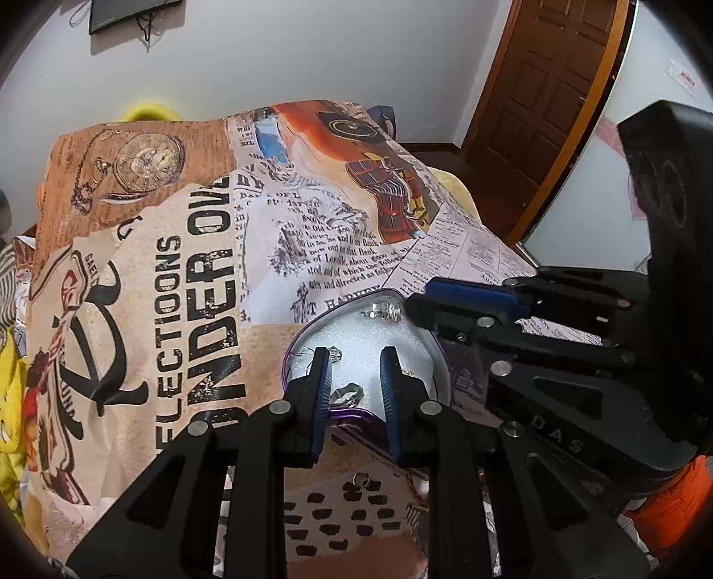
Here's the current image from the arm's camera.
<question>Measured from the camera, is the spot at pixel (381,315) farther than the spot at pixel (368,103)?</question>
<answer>No.</answer>
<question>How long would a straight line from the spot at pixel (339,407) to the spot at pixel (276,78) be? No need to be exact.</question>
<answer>About 136 cm.</answer>
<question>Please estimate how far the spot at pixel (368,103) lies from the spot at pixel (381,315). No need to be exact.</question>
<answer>About 156 cm.</answer>
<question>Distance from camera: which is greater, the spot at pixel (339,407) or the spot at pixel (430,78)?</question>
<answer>The spot at pixel (430,78).</answer>
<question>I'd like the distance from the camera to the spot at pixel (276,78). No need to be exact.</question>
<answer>About 95 cm.</answer>
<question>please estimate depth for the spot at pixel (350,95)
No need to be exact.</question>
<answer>About 122 cm.</answer>
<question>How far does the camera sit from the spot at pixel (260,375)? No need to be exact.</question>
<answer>About 16 cm.</answer>
